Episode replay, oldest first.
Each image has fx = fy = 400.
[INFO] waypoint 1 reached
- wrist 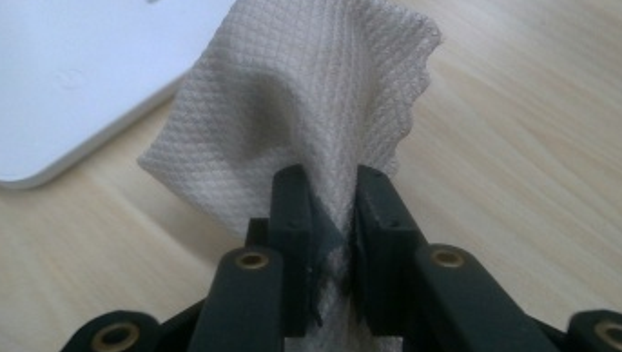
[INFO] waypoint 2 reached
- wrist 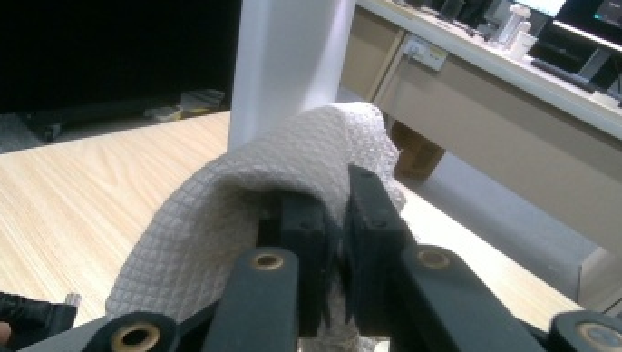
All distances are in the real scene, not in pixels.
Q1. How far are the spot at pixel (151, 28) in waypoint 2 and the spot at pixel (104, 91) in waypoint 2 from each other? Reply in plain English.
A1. The real-world distance between the spot at pixel (151, 28) in waypoint 2 and the spot at pixel (104, 91) in waypoint 2 is approximately 27.3 cm.

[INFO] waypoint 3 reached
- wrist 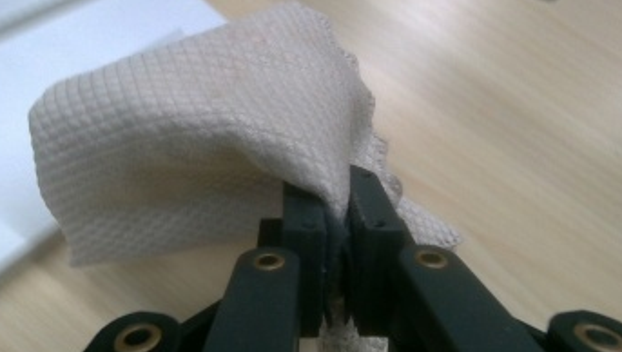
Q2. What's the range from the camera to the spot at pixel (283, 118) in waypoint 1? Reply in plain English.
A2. The spot at pixel (283, 118) in waypoint 1 has a depth from the camera of 9.3 cm.

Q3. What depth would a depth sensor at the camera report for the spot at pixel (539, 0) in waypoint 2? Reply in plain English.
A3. The scene depth at the spot at pixel (539, 0) in waypoint 2 is 393.3 cm.

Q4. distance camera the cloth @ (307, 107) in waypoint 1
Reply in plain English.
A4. From the lens, the cloth @ (307, 107) in waypoint 1 is about 8.6 cm away.

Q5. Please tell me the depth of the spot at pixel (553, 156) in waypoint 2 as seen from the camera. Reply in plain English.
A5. The spot at pixel (553, 156) in waypoint 2 appears at a camera distance of 150.4 cm.

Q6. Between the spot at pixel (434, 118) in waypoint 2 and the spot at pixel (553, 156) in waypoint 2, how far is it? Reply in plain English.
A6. Going straight from the spot at pixel (553, 156) in waypoint 2 to the spot at pixel (434, 118) in waypoint 2 covers 46.5 cm.

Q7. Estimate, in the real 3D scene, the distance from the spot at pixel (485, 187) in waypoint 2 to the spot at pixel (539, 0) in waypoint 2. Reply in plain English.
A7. The actual distance between the spot at pixel (485, 187) in waypoint 2 and the spot at pixel (539, 0) in waypoint 2 is close to 262.4 cm.

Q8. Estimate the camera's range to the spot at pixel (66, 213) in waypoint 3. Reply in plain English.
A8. The estimated depth of the spot at pixel (66, 213) in waypoint 3 from the camera is 9.1 cm.

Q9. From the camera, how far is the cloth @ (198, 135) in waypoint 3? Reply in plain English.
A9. Relative to the camera, the cloth @ (198, 135) in waypoint 3 sits at a depth of 7.9 cm.

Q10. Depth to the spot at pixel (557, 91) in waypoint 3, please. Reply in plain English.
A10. The estimated depth of the spot at pixel (557, 91) in waypoint 3 from the camera is 26.5 cm.

